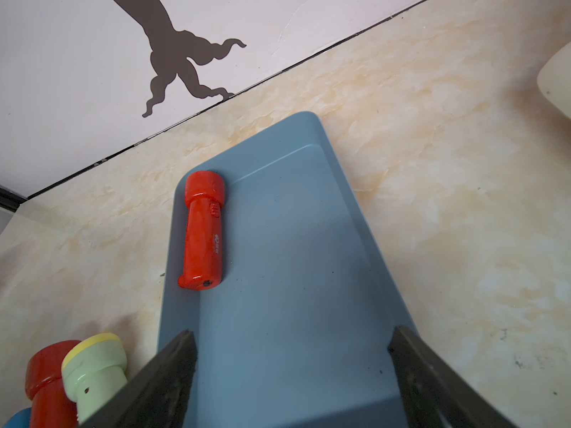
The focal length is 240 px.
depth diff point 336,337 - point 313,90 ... -0.161 metres.
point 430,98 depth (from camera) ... 0.250 metres.
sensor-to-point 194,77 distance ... 0.452 metres.
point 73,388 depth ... 0.219 metres.
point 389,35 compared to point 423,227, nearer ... Point 423,227.
